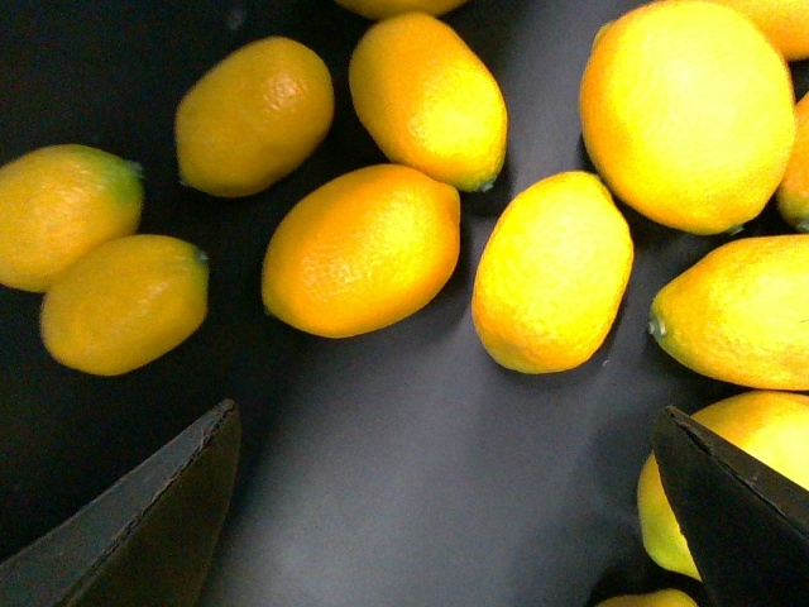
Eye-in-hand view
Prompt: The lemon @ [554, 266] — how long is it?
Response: 0.075 m.

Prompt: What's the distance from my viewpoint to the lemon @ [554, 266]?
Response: 0.166 m.

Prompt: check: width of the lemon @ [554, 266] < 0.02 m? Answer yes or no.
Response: No.

